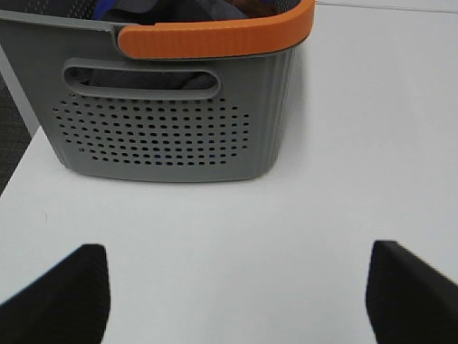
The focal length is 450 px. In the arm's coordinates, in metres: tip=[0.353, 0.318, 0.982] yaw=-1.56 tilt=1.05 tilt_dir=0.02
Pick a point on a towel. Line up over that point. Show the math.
Towel: at (159, 2)
Where the gripper would land: below the picture
Offset right in the picture: about -0.084 m
Offset up in the picture: about 0.396 m
Picture right, in the arm's axes = (cos(yaw), sin(yaw)) = (cos(-1.56), sin(-1.56)) = (0.011, -1.000)
Picture up, in the arm's axes = (-sin(yaw), cos(yaw)) = (1.000, 0.011)
Move = offset right * picture right + offset up * picture up = -0.084 * (0.011, -1.000) + 0.396 * (1.000, 0.011) = (0.395, 0.088) m
Goal = tip + move = (0.353, 0.318) + (0.395, 0.088) = (0.748, 0.406) m
Distance to move = sqrt(0.395^2 + 0.088^2) = 0.405 m
Already lined up (within 0.02 m)? 0.405 >= 0.02, so no
